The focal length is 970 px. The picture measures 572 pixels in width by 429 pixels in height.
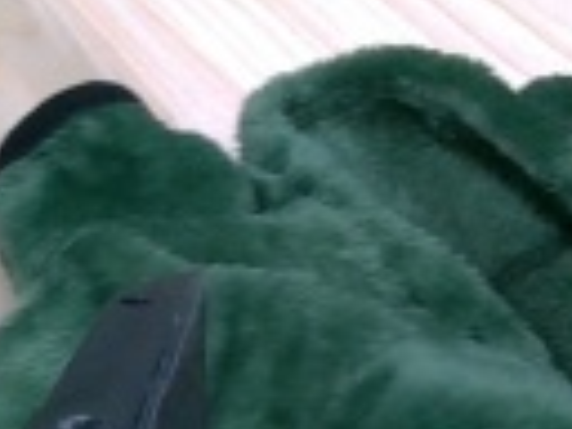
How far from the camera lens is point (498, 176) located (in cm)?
23.2

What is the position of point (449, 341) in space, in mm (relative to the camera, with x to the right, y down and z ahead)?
(27, 21, 160)

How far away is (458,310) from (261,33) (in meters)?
0.132

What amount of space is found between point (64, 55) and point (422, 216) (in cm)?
12.6

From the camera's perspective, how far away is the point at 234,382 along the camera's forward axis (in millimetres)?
165

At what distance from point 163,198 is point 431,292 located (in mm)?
59

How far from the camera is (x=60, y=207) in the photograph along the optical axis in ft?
0.679

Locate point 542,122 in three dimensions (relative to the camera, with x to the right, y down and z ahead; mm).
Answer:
(51, -18, 193)

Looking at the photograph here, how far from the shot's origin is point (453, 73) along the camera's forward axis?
0.214 m

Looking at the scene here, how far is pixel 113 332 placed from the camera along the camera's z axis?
0.289ft

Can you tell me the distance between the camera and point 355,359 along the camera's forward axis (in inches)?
6.14

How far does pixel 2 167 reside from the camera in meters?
0.223

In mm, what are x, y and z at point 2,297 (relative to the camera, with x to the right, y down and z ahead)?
(-70, 21, 240)

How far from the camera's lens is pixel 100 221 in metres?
0.203

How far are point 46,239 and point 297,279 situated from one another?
6.0cm

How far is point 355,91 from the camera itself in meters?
0.240

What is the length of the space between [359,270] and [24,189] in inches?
3.00

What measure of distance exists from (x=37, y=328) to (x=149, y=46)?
13.4 centimetres
